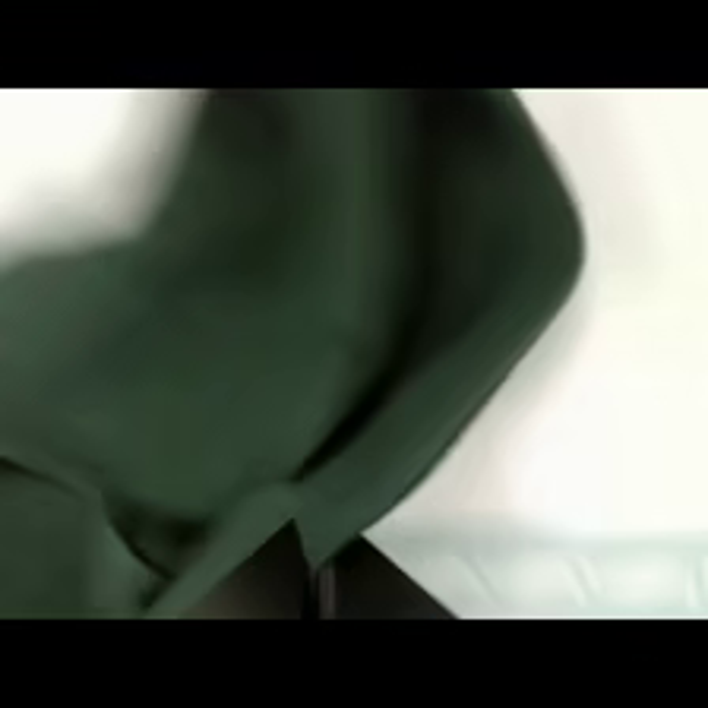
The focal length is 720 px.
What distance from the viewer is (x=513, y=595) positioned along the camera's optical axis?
0.259m

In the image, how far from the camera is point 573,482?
0.236m

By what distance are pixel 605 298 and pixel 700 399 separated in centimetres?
3.9

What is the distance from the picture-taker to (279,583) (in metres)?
0.148

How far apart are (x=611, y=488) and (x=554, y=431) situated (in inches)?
0.97

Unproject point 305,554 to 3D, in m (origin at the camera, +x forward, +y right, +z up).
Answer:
(0.174, -0.001, -0.039)

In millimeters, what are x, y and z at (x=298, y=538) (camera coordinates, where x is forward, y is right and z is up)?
(176, -2, -35)

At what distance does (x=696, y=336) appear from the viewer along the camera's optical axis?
206 mm

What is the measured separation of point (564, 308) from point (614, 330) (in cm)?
1.6

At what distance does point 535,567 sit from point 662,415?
0.229 ft

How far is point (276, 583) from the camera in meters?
0.148

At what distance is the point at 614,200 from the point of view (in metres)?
0.207

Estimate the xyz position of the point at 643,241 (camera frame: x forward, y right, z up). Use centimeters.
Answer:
(20.6, 9.5, 4.3)

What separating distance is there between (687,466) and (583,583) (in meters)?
0.054

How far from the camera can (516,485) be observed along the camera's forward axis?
0.811 feet

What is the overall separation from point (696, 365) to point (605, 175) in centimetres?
6.0

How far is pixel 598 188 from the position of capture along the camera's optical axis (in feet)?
0.682

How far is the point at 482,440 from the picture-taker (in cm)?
24.9
